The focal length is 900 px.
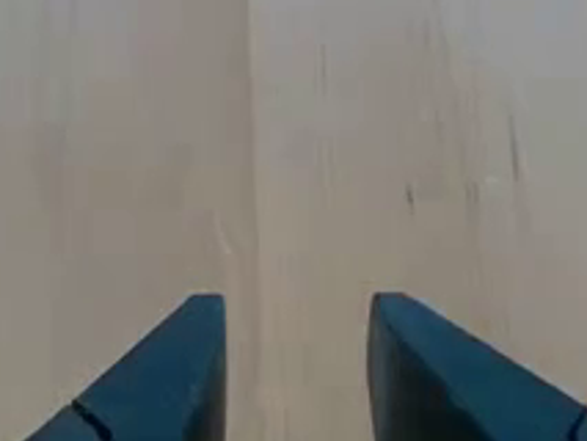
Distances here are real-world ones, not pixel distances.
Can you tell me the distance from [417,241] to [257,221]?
35 mm

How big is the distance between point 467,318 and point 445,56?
6.5 centimetres

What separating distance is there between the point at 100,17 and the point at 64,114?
3.0 centimetres

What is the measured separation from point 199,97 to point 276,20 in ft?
0.094

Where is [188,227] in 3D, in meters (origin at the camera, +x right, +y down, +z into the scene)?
(-0.024, 0.001, 0.202)

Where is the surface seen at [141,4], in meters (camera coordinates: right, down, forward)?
(-0.040, -0.057, 0.229)

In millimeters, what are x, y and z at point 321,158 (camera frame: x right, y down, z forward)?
(6, -14, 207)

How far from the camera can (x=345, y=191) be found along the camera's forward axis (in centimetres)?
20.3

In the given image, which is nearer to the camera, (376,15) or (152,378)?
(152,378)

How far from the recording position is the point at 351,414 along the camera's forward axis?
0.600 feet

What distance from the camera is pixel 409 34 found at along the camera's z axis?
0.720 ft

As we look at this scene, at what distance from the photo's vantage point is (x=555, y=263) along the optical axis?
0.194 metres

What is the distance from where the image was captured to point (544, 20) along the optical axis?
0.717 feet

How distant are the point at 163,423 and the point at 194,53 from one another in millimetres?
161

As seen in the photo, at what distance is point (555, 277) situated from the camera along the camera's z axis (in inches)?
7.58

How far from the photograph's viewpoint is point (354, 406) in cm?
18.3

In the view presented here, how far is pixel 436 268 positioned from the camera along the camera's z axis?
0.194m

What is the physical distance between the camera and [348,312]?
0.192m

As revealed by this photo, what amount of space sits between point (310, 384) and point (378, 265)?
0.030 meters
